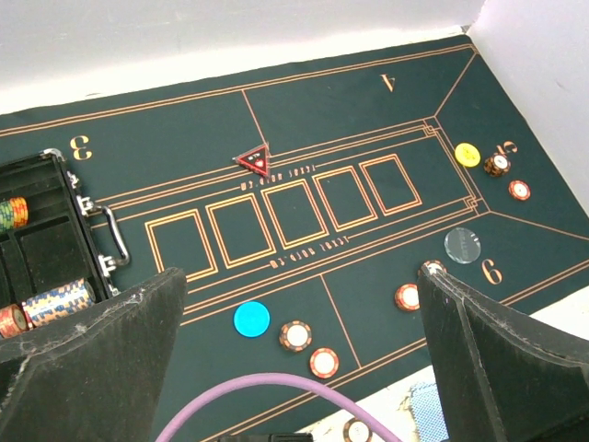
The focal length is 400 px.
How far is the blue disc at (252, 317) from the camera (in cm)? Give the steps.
True size ≈ 5.0 cm
Opposite edges: (252, 301), (252, 337)
Size in the image = 337 - 301 = 36 px
Distance from the camera = focal length × true size / size in the image = 400 × 5.0 / 36 = 55.6 cm
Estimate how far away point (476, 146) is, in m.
0.788
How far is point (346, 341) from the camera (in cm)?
58.8
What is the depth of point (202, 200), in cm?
62.8
